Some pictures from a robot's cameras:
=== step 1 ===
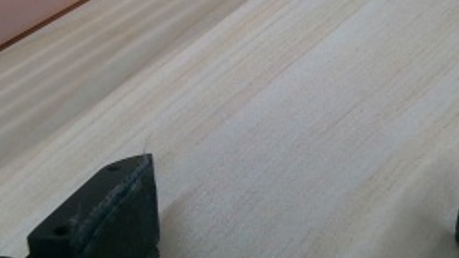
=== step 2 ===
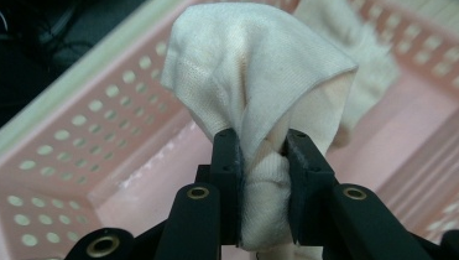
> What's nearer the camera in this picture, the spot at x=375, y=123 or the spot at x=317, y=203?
spot at x=317, y=203
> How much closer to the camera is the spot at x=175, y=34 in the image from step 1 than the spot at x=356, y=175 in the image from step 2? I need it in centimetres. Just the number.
4.8
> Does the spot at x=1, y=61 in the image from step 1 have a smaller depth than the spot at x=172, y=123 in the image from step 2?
Yes.
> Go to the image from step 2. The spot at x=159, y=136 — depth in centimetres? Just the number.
24.0
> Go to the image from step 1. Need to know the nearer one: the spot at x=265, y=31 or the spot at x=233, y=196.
spot at x=233, y=196
